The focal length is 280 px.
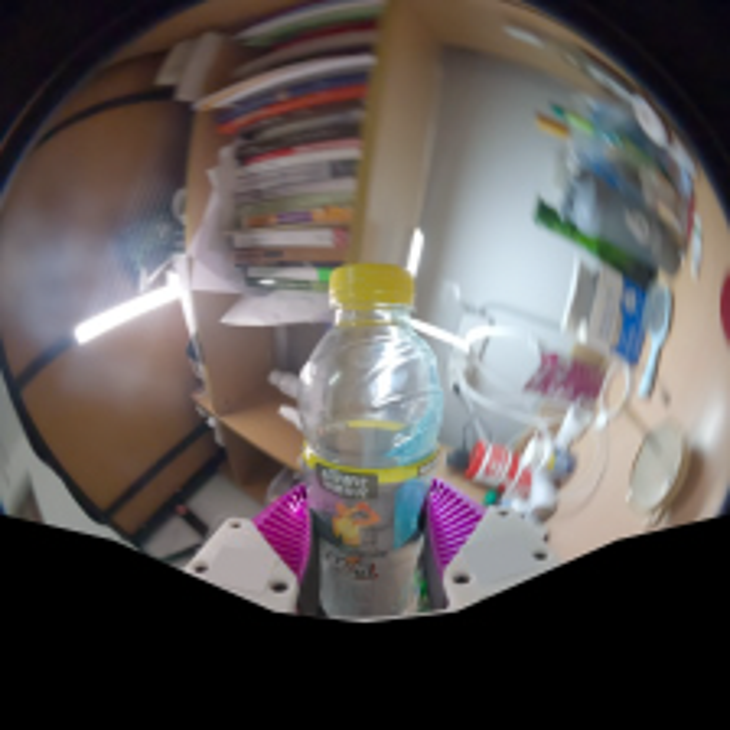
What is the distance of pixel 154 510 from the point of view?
710mm

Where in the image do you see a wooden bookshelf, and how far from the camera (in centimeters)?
(389, 148), 26.7 centimeters

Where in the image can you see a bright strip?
(125,311)

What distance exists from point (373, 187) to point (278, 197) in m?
0.17

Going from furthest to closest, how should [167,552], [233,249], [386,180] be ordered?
[167,552], [233,249], [386,180]

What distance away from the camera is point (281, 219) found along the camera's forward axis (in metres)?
0.37

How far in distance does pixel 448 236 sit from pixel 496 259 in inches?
4.69

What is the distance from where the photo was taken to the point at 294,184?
0.34 m

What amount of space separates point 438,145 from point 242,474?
3.672ft

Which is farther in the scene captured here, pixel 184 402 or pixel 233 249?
pixel 184 402

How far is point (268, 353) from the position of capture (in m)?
0.79

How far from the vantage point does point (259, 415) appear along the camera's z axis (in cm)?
72.1

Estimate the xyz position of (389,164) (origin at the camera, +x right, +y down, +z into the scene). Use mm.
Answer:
(28, -242, 284)

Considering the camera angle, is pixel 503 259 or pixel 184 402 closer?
pixel 503 259

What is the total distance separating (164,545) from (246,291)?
0.97 m

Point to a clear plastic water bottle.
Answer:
(373, 441)

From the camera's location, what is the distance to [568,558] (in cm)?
26.3

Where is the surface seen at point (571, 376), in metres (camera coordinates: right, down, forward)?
(0.378, 0.024, 0.423)

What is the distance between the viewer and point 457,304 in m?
0.64

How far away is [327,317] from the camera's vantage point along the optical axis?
416 mm
